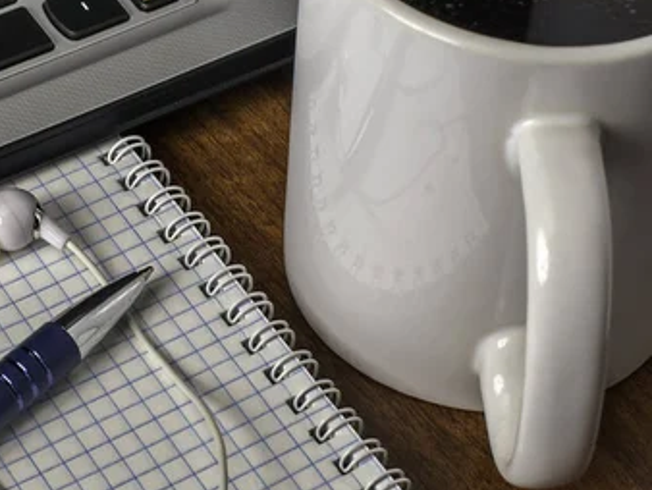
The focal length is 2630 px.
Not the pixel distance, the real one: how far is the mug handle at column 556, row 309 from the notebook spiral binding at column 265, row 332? Close to 8.6 cm.
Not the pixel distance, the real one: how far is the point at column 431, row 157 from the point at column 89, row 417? Close to 8.9 cm.
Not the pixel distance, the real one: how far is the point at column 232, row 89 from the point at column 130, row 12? Close to 3.0 cm.
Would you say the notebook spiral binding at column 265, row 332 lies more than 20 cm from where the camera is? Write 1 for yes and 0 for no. 1
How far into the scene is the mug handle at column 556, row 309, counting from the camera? 43.5 cm.
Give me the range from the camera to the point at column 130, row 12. 54.4 cm or so.
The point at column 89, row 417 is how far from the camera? Depth: 50.1 cm.
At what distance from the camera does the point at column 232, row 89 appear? Somewhere near 55.7 cm.
